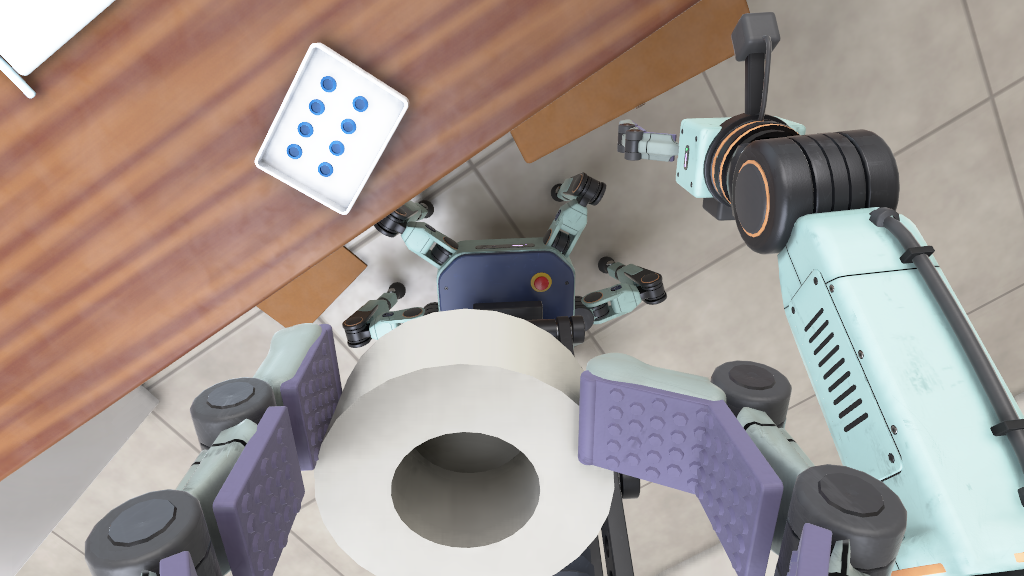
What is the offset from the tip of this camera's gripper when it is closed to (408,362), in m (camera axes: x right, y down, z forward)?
(-0.015, -0.007, -0.013)

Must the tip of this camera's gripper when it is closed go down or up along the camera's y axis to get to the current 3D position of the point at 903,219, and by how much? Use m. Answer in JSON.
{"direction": "up", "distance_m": 0.058}

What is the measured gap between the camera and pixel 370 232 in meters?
1.561

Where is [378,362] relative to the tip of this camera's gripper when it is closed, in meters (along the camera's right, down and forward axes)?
(-0.023, -0.006, -0.005)

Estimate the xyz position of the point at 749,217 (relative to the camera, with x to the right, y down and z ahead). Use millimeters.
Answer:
(143, -42, 354)

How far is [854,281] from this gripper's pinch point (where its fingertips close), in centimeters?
23.0

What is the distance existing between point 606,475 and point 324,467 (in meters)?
0.063

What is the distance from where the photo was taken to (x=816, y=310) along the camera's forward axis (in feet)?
1.014

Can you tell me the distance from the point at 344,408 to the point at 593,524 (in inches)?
2.53

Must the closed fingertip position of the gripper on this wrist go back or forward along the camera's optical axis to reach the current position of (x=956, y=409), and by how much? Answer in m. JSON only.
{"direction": "forward", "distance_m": 0.115}

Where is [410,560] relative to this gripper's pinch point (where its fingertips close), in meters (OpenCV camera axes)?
(-0.017, 0.043, 0.004)

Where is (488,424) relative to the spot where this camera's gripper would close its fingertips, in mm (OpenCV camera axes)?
(2, 7, -11)

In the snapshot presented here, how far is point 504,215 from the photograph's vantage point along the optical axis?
5.130 feet

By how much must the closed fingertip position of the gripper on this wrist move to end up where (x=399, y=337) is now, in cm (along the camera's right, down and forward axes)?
(-1.9, -1.1, 0.1)

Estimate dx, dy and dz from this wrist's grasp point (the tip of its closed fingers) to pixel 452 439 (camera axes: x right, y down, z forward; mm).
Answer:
(-9, 19, 22)

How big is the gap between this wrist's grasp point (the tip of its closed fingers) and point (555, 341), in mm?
22

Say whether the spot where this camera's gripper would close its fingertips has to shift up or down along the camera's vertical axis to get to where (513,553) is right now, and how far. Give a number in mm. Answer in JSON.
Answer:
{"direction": "down", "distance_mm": 42}

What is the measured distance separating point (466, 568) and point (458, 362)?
58mm

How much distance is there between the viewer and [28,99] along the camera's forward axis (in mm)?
664

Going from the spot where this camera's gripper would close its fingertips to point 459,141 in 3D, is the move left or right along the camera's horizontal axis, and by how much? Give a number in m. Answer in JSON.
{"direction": "left", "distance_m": 0.056}
